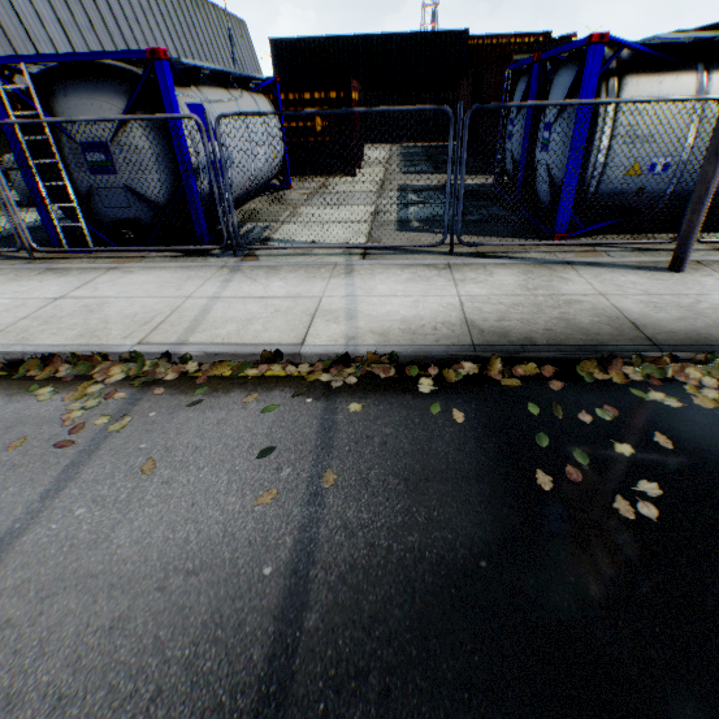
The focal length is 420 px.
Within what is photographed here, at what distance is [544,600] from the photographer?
2.30 meters

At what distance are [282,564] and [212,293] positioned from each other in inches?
171

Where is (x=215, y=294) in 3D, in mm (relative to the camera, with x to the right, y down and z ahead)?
(-2016, -916, 5916)

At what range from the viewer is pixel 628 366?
4.12 metres

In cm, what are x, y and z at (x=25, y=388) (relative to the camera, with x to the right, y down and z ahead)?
(-345, 29, 445)

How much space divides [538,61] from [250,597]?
10.5 m

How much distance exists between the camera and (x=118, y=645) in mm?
2251

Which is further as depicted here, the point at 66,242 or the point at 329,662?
the point at 66,242

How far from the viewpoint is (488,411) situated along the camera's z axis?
12.2 feet

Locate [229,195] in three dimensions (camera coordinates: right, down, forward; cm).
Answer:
(-211, -267, 685)

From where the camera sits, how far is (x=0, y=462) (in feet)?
11.5

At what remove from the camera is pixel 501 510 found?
282 centimetres

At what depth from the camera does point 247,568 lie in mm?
2573

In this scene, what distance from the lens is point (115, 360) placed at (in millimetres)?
4706

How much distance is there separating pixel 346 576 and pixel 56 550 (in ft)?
6.22

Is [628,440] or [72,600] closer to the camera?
[72,600]

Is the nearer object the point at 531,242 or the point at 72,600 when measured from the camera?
the point at 72,600

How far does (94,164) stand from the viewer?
23.5 ft

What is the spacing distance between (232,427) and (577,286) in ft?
15.7

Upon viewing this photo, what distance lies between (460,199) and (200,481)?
558 centimetres

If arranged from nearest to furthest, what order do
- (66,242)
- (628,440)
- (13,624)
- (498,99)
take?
(13,624) < (628,440) < (66,242) < (498,99)

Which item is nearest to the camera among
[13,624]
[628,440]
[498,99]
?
[13,624]

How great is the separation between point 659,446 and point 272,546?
9.98 feet
